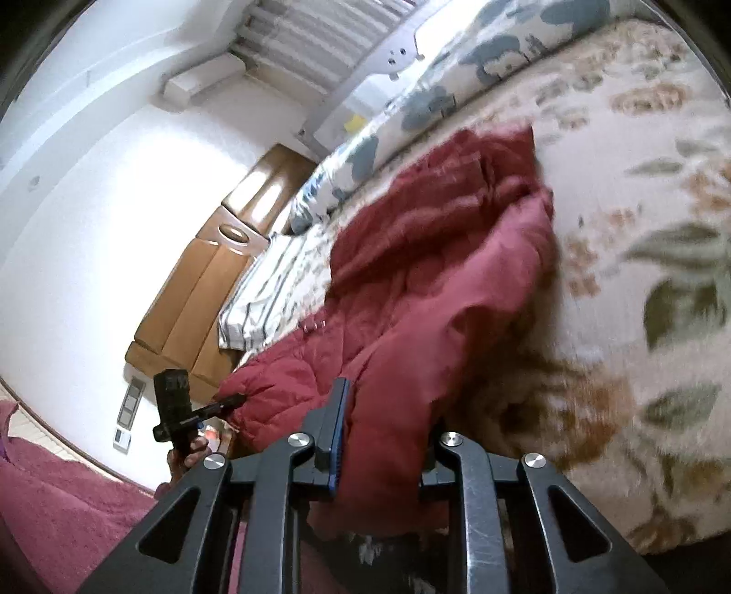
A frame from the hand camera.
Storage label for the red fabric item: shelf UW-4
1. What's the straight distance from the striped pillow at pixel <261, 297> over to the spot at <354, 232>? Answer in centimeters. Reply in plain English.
Somewhere around 85.7 cm.
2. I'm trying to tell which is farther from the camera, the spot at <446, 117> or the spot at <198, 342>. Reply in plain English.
The spot at <198, 342>.
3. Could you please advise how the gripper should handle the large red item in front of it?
Pinch a fold gently and lift slowly.
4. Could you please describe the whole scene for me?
A dark gripper is reaching towards a large, rumpled red fabric item lying on a bed with a floral cover. Behind it are a white cushion with blue flower shapes and a striped fabric item, near a brown panel and a white wall. A hand holding a black device is visible on the left.
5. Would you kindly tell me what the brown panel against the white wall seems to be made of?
Wood, with possibly padded sections.
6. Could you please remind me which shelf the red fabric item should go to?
Shelf UW-4
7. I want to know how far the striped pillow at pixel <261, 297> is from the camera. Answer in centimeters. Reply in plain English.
About 123.8 cm from the camera.
